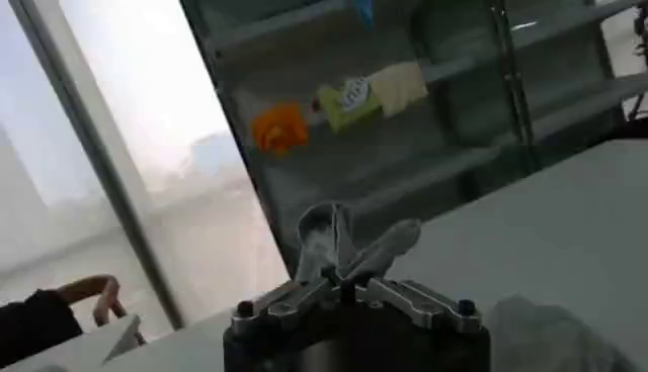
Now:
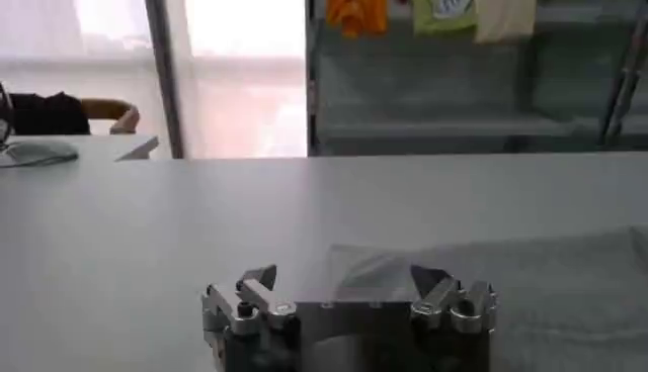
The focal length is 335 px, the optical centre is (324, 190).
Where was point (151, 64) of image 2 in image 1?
[118, 229]
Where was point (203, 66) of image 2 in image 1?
[165, 211]
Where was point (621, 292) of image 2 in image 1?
[536, 346]
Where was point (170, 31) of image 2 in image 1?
[127, 195]
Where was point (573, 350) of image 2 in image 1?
out of view
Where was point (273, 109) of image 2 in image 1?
[242, 226]
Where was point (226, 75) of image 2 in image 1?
[189, 213]
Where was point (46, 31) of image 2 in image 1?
[11, 239]
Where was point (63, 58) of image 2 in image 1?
[33, 256]
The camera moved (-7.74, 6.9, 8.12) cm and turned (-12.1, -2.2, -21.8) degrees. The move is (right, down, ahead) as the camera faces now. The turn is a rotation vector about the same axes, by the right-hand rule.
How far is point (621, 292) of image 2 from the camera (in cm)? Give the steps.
Same point in image 1: (536, 346)
Lens distortion: small
Without the rotation = (536, 346) rotated by (12.1, 2.2, 21.8) degrees = (478, 333)
Shift in x = 478 - 621 = -143 px
Pixels from centre = 478 - 324 = 154 px
Depth = (focal length * move right - pixels from centre * move ahead) / shift = (335 * (-7.74) - 154 * 8.12) / (-143) = (-2592.9 - 1250.48) / (-143) = -3843.38 / (-143) = 26.9 cm
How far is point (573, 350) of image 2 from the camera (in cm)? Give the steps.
Same point in image 1: out of view, so can't triangulate
Depth ≈ 21.4 cm
